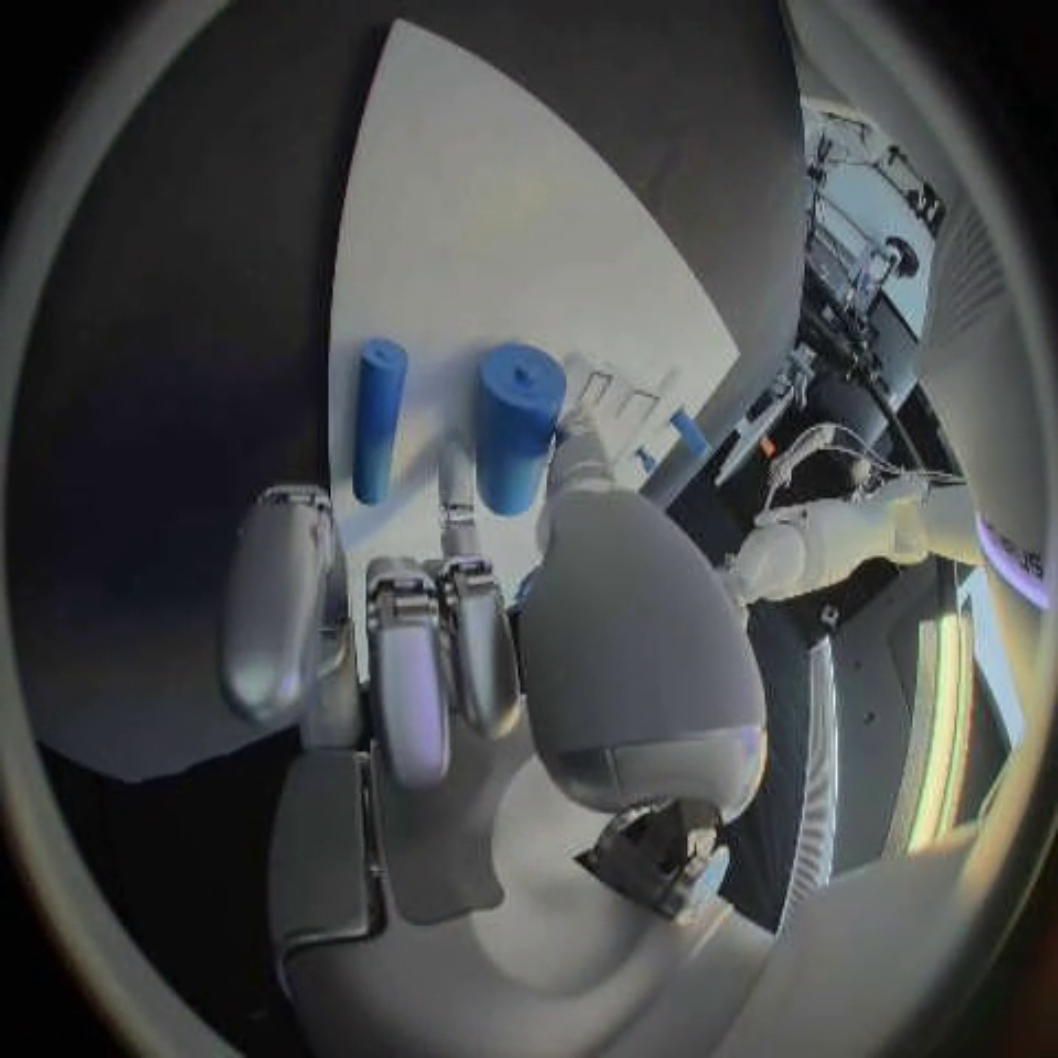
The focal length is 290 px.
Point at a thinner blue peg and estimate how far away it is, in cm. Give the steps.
Pixel: (378, 422)
Edge pixels: (363, 502), (387, 341)
Apparent span = √((387 − 363)² + (502 − 341)²) = 163 px
True span ≈ 4.7 cm
Distance = focal length × true span ÷ apparent span = 290 × 4.7 ÷ 163 = 8.4 cm
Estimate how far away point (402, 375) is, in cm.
7.9
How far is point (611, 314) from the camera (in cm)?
13.0
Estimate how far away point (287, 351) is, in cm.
6.4
